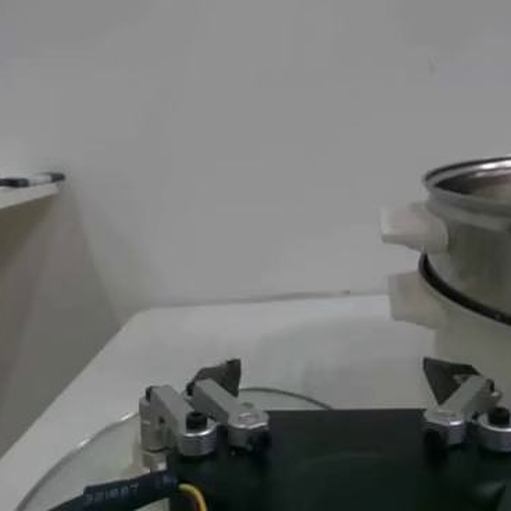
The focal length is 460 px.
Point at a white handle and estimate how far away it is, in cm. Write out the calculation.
Pixel: (411, 228)
Edges: (381, 227), (446, 227)
Apparent span = 446 − 381 = 65 px
Real span ≈ 4.6 cm
Depth = focal length × real span ÷ apparent span = 460 × 4.6 ÷ 65 = 32.6 cm
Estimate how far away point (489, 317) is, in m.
0.28
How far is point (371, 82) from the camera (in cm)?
63.9
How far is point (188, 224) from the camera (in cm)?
71.9
